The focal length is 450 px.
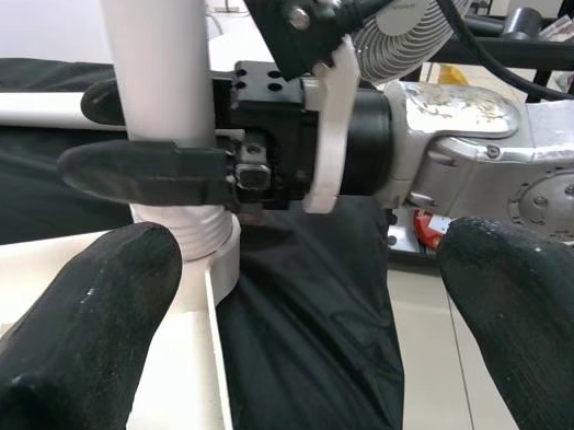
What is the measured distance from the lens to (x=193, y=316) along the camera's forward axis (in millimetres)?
203

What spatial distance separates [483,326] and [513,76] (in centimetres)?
14.1

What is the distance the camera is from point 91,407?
0.196 feet

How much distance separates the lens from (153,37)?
0.146 m

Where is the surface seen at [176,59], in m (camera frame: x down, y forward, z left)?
(-0.054, 0.152, 0.038)

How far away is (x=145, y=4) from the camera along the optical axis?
0.140 m

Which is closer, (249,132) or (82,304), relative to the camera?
(82,304)

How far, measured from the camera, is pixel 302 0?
0.133 meters

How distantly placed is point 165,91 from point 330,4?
64 millimetres

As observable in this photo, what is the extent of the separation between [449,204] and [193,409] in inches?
5.24

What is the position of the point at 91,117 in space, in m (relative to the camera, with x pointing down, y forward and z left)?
(-0.046, 0.203, 0.092)

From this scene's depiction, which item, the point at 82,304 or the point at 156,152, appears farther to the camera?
the point at 156,152

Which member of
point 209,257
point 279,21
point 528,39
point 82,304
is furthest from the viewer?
point 528,39

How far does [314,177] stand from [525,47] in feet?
3.048

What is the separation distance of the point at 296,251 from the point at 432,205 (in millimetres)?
86

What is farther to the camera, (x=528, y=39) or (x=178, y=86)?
(x=528, y=39)

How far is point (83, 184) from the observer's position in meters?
0.165

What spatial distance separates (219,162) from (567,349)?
0.411ft

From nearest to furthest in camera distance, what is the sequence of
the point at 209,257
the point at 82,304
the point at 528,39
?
1. the point at 82,304
2. the point at 209,257
3. the point at 528,39

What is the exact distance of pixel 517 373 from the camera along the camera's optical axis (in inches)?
3.01

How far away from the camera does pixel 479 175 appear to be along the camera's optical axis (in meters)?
0.176

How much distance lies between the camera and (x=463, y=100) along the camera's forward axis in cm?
18.4

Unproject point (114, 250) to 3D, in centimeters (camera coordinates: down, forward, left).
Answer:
(0.6, 7.9, 3.1)
